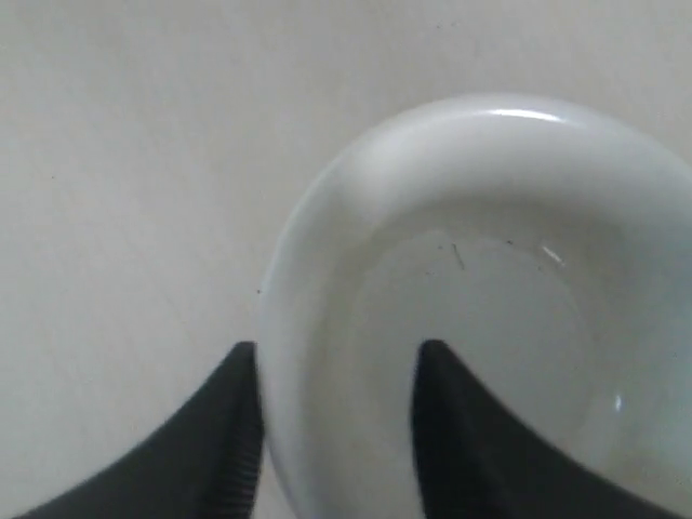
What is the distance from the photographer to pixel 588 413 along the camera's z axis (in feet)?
0.515

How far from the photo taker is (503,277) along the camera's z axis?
16.3 cm

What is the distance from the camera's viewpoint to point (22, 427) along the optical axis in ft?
0.479

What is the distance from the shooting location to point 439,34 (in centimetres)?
19.6

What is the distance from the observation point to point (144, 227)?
0.163m

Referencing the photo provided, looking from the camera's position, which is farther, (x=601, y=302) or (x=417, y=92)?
(x=417, y=92)

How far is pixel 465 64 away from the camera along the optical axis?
0.638ft

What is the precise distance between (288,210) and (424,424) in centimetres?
8.6

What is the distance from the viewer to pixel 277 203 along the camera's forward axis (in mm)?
171

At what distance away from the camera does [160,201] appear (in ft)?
0.545

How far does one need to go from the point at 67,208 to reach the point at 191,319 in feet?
0.165

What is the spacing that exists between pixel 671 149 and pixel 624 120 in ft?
0.066

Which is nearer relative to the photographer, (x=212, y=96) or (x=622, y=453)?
(x=622, y=453)

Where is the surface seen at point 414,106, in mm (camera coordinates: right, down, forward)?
(25, -46, 187)

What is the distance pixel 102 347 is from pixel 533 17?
188mm

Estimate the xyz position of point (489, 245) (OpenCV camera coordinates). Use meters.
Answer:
(0.044, 0.003, 0.163)

